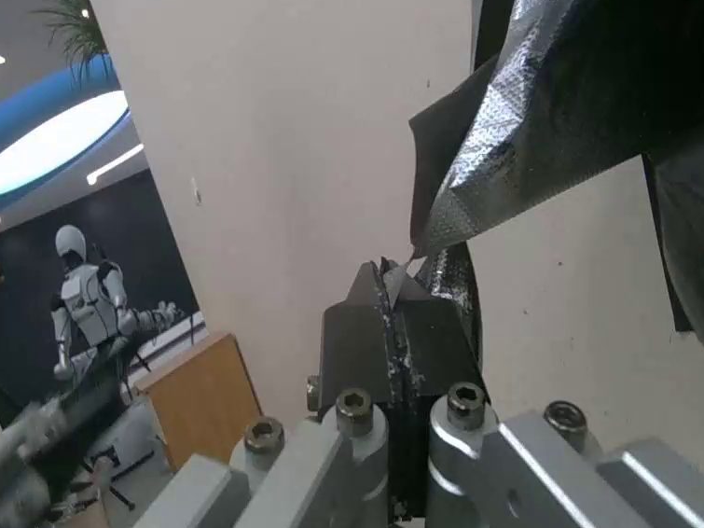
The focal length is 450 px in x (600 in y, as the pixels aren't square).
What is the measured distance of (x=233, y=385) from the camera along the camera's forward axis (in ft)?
4.575

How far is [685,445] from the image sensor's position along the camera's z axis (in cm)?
42.8

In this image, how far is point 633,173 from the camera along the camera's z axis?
40.4cm

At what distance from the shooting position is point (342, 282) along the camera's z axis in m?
0.848
